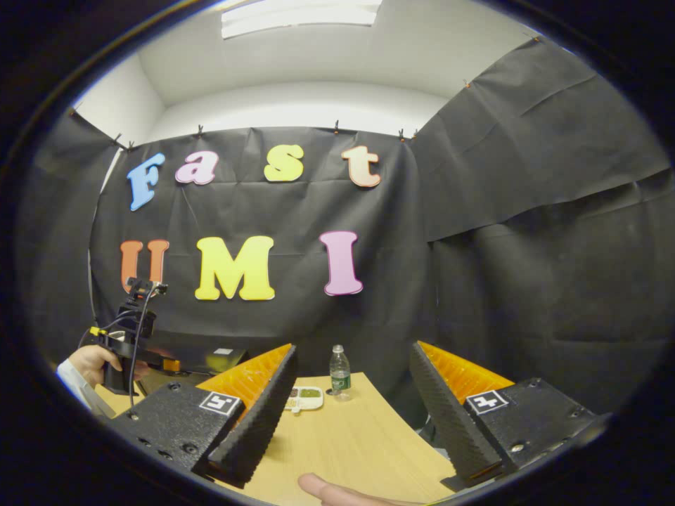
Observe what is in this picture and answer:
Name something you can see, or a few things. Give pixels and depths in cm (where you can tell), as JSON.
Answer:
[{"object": "water bottle", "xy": [339, 372]}, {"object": "counter", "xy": [350, 436]}, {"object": "small white dish", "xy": [304, 398], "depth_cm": 55.2}]

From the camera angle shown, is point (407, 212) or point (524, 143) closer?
point (524, 143)

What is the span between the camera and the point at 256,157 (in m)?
1.007

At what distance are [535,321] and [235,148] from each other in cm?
151.7

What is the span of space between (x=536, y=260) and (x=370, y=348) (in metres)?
0.830

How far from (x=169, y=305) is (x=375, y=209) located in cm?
109.7

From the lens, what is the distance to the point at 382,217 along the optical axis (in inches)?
42.40

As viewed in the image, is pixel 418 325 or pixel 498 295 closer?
pixel 498 295

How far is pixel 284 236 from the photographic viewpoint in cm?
100.3

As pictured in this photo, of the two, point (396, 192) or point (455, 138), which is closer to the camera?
point (455, 138)

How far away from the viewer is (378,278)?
1.058 m

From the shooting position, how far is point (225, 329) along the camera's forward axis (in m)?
0.815

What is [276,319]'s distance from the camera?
891 mm

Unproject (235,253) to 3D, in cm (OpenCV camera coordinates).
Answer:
(-45.0, 0.0, 92.6)

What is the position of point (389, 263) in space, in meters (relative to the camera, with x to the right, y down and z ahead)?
(0.253, 0.056, 1.068)

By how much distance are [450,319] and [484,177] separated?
0.704m

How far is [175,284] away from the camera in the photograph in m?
0.799

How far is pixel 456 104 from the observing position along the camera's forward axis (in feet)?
2.264
